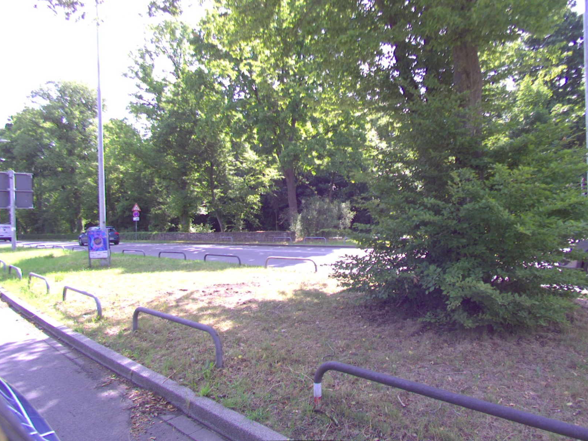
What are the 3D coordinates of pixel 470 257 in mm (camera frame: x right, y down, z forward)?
(2006, 406, 4095)

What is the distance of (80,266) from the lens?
1202 cm

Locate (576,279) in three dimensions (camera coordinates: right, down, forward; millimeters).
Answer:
(2719, 550, 3420)

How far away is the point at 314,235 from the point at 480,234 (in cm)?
2234

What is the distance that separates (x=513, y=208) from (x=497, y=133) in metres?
1.35

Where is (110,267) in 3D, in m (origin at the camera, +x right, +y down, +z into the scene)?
(-5.74, 1.43, 11.76)

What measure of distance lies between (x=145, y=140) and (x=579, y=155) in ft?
125

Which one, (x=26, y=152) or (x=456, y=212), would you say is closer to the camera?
(x=456, y=212)

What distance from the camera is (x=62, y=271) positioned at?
1144 centimetres

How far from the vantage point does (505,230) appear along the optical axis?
150 inches

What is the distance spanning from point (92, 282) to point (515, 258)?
869 centimetres

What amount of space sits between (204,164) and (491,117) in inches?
1137

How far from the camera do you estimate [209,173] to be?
30900 millimetres

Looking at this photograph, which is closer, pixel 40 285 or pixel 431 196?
pixel 431 196

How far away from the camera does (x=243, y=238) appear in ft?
92.0

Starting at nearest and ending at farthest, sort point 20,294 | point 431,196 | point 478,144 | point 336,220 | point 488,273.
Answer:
point 488,273 → point 478,144 → point 431,196 → point 20,294 → point 336,220

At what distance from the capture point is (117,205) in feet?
152

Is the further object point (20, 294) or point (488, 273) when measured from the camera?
point (20, 294)

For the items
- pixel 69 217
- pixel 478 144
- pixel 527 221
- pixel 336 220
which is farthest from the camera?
pixel 69 217

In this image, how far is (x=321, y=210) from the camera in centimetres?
2568

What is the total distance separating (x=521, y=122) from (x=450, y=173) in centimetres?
93

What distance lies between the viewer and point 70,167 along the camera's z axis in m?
53.5

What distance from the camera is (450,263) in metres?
4.23
